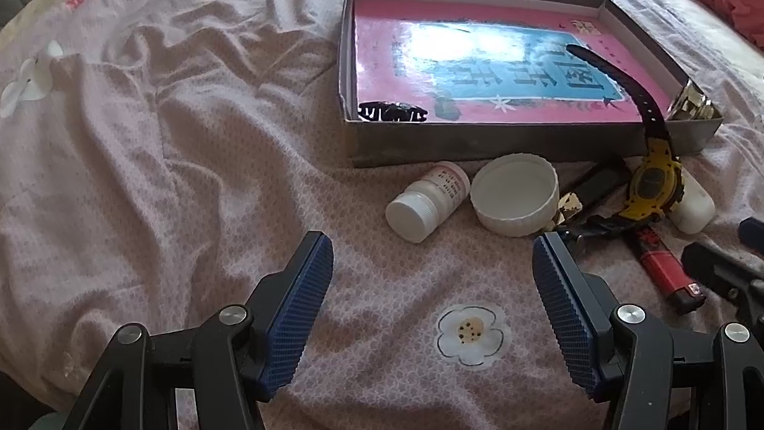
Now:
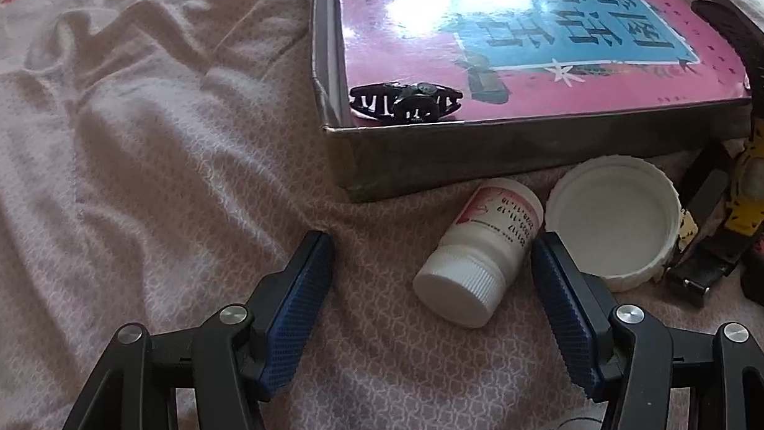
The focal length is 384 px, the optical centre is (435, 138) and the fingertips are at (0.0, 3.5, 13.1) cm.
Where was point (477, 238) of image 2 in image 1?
[426, 189]
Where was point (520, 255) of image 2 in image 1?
[450, 204]
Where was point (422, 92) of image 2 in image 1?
[401, 107]
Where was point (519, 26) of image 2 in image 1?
[478, 71]
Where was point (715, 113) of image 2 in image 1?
[616, 135]
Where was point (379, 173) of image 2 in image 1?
[372, 151]
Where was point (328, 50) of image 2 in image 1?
[347, 79]
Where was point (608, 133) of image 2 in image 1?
[521, 142]
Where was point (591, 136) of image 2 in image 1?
[509, 143]
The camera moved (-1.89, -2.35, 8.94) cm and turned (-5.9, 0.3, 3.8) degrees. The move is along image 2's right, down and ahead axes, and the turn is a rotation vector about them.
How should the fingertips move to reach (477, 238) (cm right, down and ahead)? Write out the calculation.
Same point in image 1: (426, 189)
Lens distortion: small
With the camera's turn undone = (426, 189) rotated by (5.9, -0.3, -3.8) degrees = (426, 150)
Shift in y = 150 − 238 = -88 px
Pixels from centre = 150 − 138 = 12 px
Depth = (focal length × move down − pixels from centre × move ahead) / shift = (384 × (-2.35) − 12 × 8.94) / (-88) = (-902.4 − 107.28) / (-88) = -1009.68 / (-88) = 11.5 cm
Right of the camera = (x − centre x) × depth / focal length = (477 − 435) × 11.5 / 384 = 1.3 cm
Down from the camera = (y − centre y) × depth / focal length = (238 − 138) × 11.5 / 384 = 3.0 cm
Offset = (right, down, depth) − fingertips = (1.3, 3.0, 11.5) − (0.0, 3.5, 13.1) = (1.3, -0.5, -1.6) cm
Would closing now pinch that exact spot? yes
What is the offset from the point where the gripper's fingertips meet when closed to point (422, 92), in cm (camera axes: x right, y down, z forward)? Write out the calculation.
Same point in image 1: (401, 107)
Lens distortion: small
With the camera's turn undone = (401, 107) rotated by (5.9, -0.3, -3.8) degrees = (395, 69)
Shift in x = 395 − 422 = -27 px
Pixels from centre = 395 − 435 = -40 px
Depth = (focal length × move right − pixels from centre × move ahead) / shift = (384 × (-1.89) − (-40) × 8.94) / (-27) = (-725.76 − (-357.6)) / (-27) = -368.16 / (-27) = 13.6 cm
Right of the camera = (x − centre x) × depth / focal length = (422 − 435) × 13.6 / 384 = -0.5 cm
Down from the camera = (y − centre y) × depth / focal length = (92 − 138) × 13.6 / 384 = -1.6 cm
Offset = (right, down, depth) − fingertips = (-0.5, -1.6, 13.6) − (0.0, 3.5, 13.1) = (-0.5, -5.1, 0.5) cm
Would closing now pinch that exact spot? no
